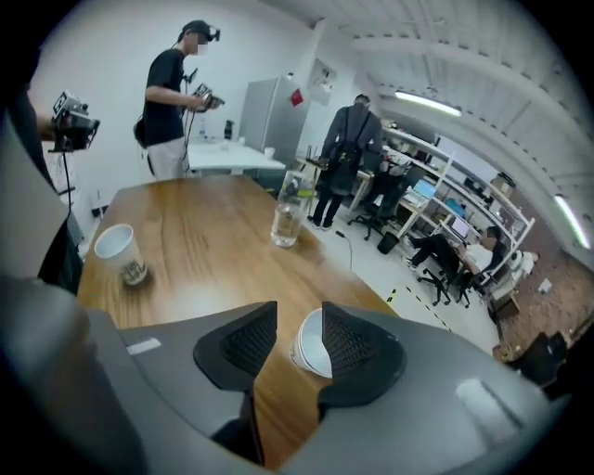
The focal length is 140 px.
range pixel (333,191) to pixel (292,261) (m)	1.24
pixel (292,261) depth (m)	0.32
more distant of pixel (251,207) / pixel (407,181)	pixel (407,181)
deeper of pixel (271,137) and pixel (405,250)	pixel (405,250)
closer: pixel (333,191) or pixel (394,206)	pixel (333,191)
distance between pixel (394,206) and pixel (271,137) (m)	1.71
